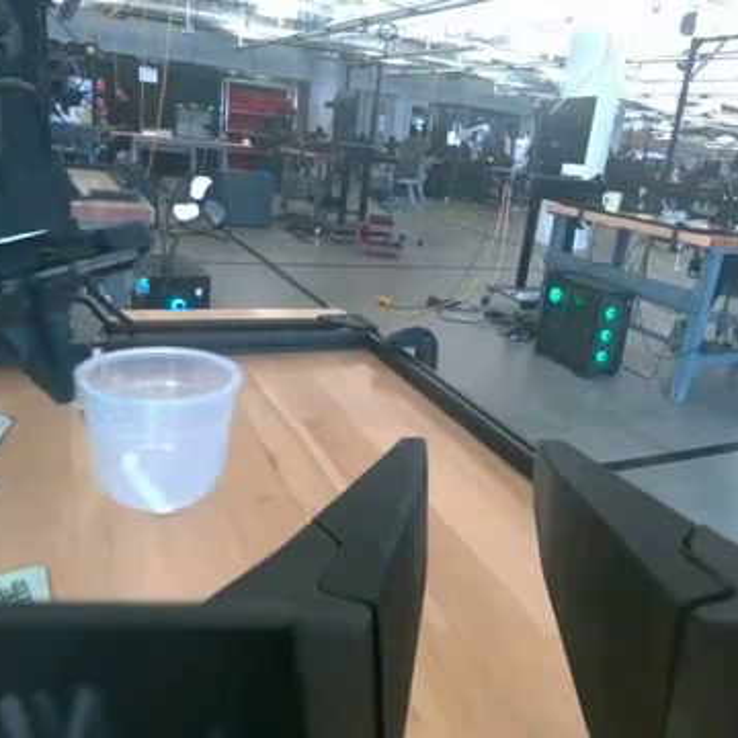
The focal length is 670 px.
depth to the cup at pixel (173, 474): 42 cm
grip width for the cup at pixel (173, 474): 9 cm
